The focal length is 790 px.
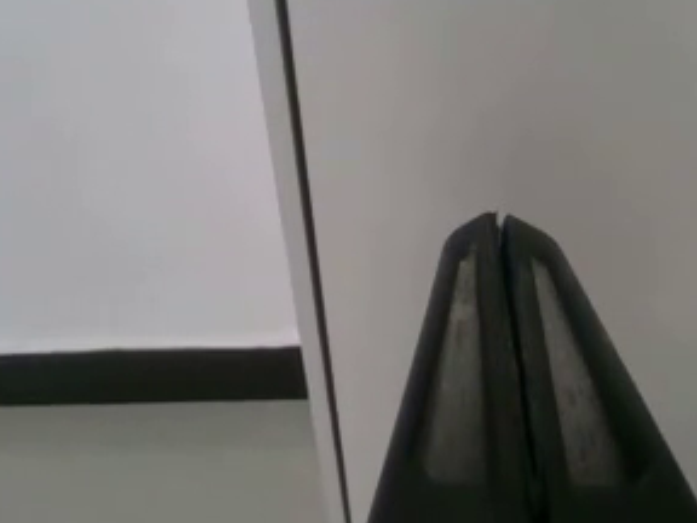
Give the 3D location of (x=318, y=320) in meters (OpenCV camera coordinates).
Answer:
(-0.015, 0.029, 0.394)

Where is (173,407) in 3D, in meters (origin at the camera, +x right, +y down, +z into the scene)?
(-0.194, 0.163, 0.896)

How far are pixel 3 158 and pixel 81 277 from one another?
13.8 centimetres

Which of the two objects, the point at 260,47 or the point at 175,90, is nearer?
the point at 260,47

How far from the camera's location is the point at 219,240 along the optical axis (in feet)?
2.518

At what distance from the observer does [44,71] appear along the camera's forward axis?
26.28 inches

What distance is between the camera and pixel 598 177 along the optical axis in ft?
1.119

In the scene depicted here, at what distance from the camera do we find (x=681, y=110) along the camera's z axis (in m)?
0.318

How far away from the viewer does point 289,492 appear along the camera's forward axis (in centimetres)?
81.1

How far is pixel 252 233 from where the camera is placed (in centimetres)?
76.1

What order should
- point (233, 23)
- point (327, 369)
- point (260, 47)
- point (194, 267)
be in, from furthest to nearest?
point (194, 267) → point (233, 23) → point (327, 369) → point (260, 47)

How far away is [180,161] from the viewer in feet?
2.344

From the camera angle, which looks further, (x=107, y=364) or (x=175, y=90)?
(x=107, y=364)

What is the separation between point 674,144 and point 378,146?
0.127 meters

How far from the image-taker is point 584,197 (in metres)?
0.348

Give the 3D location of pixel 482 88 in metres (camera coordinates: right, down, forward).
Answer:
(0.054, -0.070, 0.315)

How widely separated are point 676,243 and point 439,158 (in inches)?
4.93

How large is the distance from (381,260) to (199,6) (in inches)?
13.52

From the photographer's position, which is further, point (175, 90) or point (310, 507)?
point (310, 507)

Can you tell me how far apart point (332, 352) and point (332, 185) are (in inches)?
4.08

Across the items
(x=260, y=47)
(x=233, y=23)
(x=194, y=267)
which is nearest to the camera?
(x=260, y=47)

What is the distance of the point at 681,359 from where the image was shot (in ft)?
1.355

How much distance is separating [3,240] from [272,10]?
0.576 m
